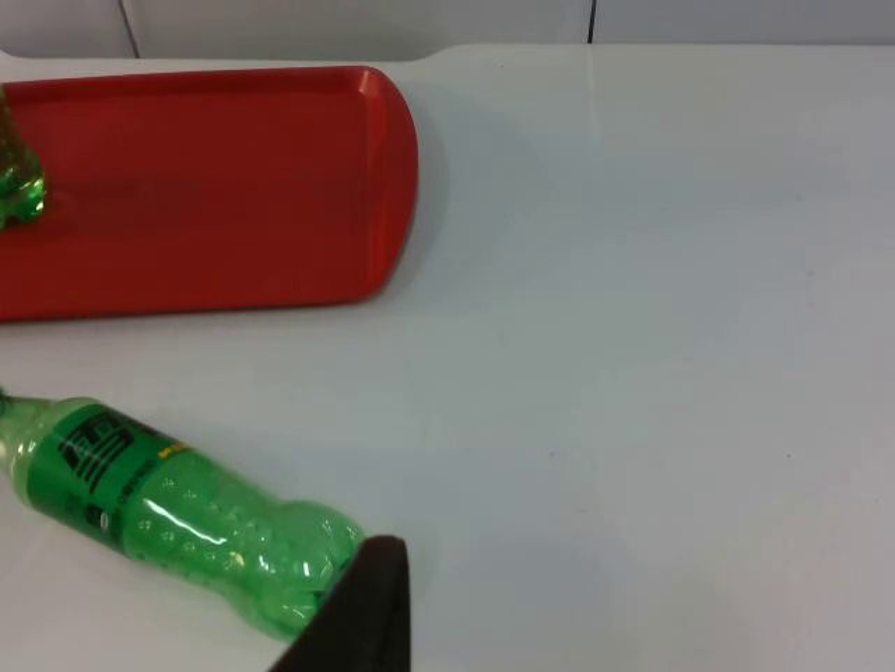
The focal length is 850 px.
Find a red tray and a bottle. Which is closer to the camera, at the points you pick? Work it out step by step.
Red tray: pixel (244, 188), depth ≈ 61.2 cm
Bottle: pixel (81, 462), depth ≈ 39.7 cm
Depths: 39.7 < 61.2
Closer: bottle
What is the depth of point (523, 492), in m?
0.447
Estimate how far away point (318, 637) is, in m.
0.086
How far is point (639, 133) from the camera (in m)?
0.644
